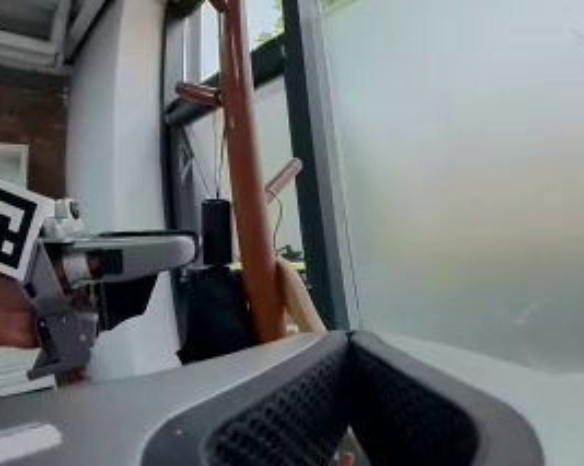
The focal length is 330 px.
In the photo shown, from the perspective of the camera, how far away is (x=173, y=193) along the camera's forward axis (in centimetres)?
161.9

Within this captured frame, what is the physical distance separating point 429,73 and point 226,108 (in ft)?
2.341

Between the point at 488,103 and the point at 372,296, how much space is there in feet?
2.175

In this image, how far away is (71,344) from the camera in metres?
0.258

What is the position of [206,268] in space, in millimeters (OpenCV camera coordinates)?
(-86, 36, 343)

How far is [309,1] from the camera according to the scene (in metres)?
0.985

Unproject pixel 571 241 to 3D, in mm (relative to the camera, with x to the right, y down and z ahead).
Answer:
(647, 51, 618)

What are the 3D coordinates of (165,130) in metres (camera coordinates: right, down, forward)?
(-0.659, -0.499, 1.615)

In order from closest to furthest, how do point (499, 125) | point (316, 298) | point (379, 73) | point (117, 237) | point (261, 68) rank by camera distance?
point (117, 237)
point (499, 125)
point (379, 73)
point (316, 298)
point (261, 68)

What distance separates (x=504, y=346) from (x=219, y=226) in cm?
82.2

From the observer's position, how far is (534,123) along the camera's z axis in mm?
626

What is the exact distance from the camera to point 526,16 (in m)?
0.576

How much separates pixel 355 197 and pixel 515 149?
494 millimetres

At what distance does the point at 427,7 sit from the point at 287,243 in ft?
3.517

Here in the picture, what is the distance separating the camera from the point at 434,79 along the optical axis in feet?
2.560

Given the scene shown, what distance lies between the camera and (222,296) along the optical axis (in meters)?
0.327

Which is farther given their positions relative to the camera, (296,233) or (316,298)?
(296,233)

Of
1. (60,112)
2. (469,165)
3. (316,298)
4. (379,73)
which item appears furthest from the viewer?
(60,112)

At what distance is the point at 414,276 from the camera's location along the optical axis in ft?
3.018

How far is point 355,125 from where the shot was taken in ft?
3.205

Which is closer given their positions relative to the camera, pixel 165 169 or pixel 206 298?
pixel 206 298

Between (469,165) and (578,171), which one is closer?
(578,171)

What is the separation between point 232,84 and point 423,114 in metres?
0.679
